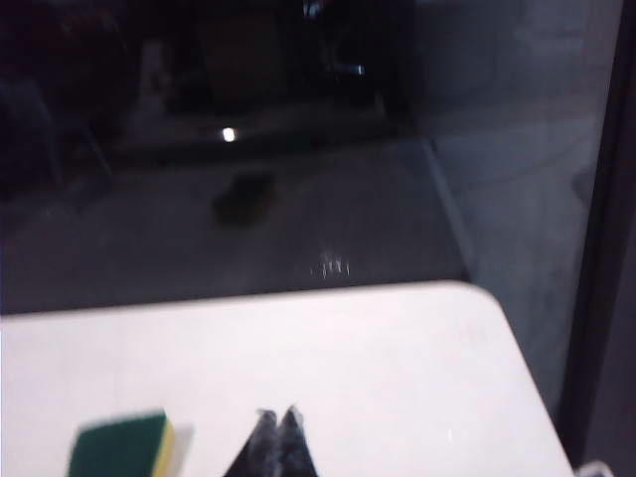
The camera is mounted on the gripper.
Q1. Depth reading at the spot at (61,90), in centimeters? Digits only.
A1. 41.6

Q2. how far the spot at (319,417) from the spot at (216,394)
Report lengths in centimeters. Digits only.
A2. 9.8

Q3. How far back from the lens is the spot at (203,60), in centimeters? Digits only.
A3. 39.7

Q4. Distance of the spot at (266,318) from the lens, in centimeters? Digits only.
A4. 48.2

